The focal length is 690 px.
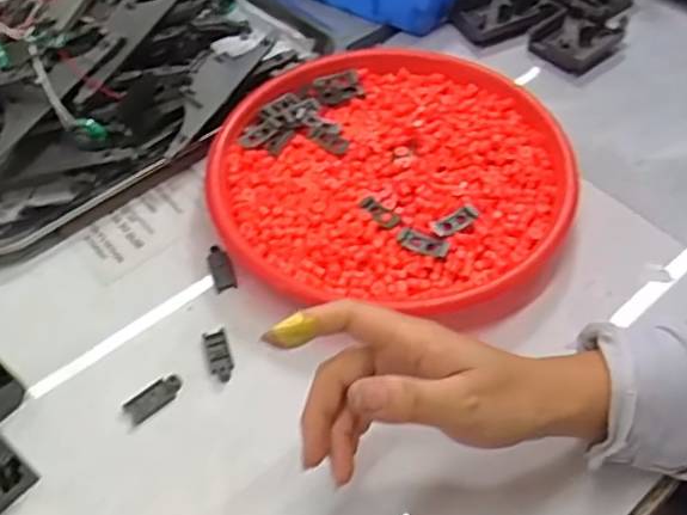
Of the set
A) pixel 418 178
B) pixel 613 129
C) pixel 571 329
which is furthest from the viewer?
pixel 613 129

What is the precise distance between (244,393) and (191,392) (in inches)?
1.25

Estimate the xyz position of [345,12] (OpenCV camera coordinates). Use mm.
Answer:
(2, -236, 667)

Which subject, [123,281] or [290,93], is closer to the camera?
[123,281]

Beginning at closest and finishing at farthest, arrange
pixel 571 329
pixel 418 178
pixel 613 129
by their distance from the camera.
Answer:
pixel 571 329
pixel 418 178
pixel 613 129

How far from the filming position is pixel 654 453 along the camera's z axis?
35.1 centimetres

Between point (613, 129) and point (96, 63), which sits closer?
point (96, 63)

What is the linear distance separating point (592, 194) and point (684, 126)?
0.12 meters

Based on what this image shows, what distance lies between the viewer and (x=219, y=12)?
2.183ft

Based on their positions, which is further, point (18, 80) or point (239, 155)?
point (239, 155)

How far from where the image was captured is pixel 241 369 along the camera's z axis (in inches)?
16.77

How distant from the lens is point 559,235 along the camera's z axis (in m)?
0.44

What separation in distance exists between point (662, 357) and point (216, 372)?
0.825 feet

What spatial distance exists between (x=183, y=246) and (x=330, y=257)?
0.11 metres

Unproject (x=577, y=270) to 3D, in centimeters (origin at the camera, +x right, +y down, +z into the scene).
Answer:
(15.8, 0.9, 46.6)

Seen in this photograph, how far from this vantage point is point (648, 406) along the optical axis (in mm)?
338

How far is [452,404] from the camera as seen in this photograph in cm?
29.7

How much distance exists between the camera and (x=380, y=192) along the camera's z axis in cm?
49.8

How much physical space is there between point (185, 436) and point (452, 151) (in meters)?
0.28

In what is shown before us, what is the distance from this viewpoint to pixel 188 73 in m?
0.52

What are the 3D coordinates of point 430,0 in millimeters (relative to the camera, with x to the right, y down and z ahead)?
(76, -225, 605)

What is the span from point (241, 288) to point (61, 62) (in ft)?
0.66

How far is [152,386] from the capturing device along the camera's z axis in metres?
0.42
